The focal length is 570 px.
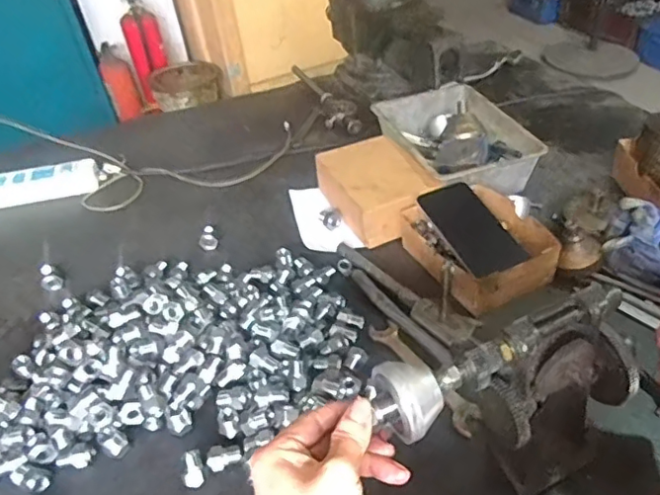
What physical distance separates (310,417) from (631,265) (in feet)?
1.55

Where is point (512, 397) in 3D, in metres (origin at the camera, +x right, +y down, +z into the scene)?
(0.135, 0.111, 0.404)

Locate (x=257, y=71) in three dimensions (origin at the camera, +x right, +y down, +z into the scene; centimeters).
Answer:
(-28.0, -69.0, 237.2)

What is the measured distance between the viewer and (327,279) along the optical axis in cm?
71.2

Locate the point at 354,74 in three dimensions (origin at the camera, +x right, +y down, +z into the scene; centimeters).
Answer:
(5.0, -33.7, 115.7)

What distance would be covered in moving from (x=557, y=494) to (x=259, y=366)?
12.09 inches

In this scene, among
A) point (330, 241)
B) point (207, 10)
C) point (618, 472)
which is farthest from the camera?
point (207, 10)

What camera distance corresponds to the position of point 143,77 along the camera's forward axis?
270.5 cm

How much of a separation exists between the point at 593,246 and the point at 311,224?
1.231 ft

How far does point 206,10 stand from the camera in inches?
88.81

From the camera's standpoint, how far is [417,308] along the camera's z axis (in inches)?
25.16

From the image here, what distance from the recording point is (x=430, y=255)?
0.69 meters

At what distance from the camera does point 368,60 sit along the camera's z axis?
112.4 cm

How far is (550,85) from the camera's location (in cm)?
113.4

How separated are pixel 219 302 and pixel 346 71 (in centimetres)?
67.4

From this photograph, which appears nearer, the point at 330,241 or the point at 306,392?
the point at 306,392

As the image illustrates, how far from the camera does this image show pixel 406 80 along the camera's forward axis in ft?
3.57

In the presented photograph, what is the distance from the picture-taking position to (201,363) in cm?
58.3

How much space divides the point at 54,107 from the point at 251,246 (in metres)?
1.78

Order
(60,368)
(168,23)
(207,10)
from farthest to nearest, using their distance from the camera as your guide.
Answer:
(168,23), (207,10), (60,368)

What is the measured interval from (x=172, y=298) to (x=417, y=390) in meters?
0.39

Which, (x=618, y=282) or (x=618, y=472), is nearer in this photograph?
(x=618, y=472)

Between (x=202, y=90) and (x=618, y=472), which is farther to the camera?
(x=202, y=90)
